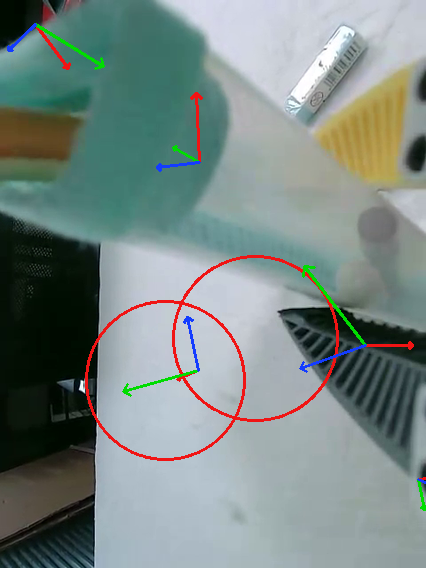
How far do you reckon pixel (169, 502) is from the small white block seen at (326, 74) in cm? 35.3
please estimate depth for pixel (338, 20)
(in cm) 26.6
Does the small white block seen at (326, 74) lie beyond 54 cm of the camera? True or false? False.
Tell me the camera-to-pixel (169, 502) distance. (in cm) 34.8
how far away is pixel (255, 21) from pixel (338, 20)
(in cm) 8.2
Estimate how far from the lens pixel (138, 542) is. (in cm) 37.3
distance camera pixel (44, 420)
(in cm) 147.9
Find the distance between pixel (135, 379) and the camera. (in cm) 39.9
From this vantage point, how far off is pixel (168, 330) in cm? 36.9
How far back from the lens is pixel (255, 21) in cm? 32.1
